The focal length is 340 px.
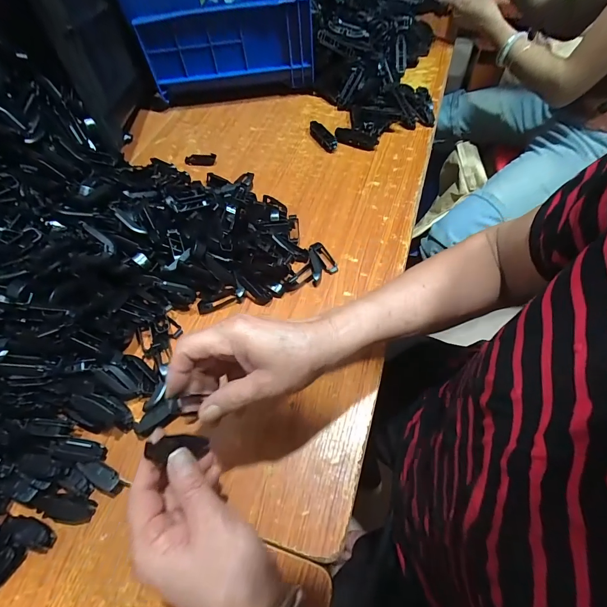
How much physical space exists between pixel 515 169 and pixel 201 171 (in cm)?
63.7

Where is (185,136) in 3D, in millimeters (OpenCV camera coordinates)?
(-219, -311, 643)

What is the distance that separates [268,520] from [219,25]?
722 millimetres

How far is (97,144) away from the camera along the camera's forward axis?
19.39 inches

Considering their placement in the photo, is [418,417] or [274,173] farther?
[274,173]

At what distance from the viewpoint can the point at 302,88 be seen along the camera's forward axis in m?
0.68

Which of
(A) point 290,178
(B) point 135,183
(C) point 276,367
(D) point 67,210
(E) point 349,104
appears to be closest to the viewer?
(C) point 276,367

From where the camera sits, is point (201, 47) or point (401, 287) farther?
point (201, 47)

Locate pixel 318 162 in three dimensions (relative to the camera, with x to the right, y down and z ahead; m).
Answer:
(0.025, -0.236, 0.576)

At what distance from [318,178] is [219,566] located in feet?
1.66

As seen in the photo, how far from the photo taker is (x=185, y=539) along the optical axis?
227 millimetres

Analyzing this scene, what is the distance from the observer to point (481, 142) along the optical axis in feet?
2.81

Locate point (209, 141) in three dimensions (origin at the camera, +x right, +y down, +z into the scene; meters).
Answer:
(-0.173, -0.299, 0.634)

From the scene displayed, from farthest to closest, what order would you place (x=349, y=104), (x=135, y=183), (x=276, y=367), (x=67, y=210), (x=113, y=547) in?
(x=349, y=104) → (x=135, y=183) → (x=67, y=210) → (x=113, y=547) → (x=276, y=367)

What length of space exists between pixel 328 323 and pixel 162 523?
7.19 inches

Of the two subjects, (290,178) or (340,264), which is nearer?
(340,264)

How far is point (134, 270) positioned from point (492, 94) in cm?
88.5

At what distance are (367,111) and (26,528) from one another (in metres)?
0.70

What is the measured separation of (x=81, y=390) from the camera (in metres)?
0.36

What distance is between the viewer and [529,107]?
0.77m

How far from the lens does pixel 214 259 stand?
1.450 ft

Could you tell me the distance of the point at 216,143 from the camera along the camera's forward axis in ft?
2.06

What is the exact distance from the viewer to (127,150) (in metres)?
0.64
